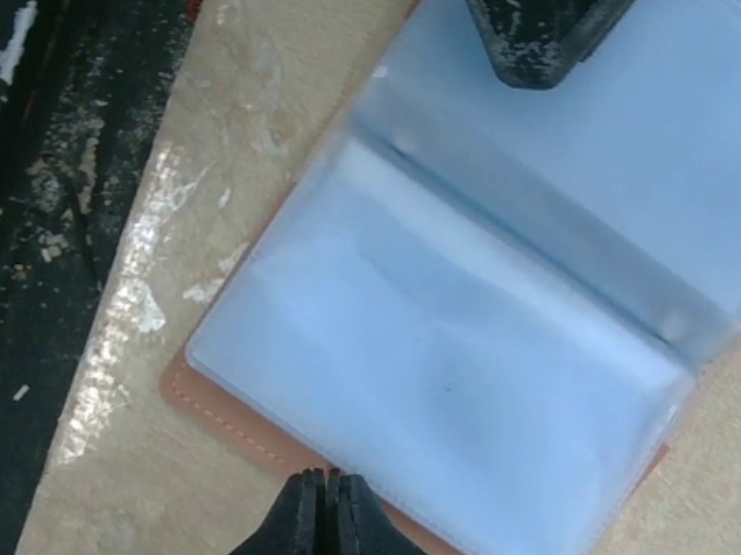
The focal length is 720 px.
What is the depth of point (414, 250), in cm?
15.7
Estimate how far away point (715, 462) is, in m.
0.167
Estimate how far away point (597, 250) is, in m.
0.154
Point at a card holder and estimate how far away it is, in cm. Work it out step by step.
Position in the image: (526, 247)
Opposite edges: (365, 86), (731, 341)
Size in pixels = √((731 - 365)² + (341 - 86)²) = 446 px
True size ≈ 9.7 cm
Distance = focal length × true size / size in pixels = 720 × 9.7 / 446 = 15.7 cm
